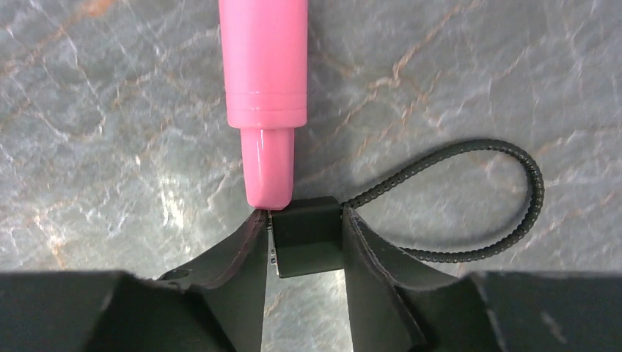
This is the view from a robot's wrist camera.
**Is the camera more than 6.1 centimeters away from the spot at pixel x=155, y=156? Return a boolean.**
true

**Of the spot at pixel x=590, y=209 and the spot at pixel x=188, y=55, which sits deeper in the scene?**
the spot at pixel x=590, y=209

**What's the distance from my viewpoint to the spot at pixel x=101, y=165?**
14.5 centimeters

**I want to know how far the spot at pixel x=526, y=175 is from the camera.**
16.3 centimeters

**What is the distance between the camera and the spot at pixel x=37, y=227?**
14.9 centimeters

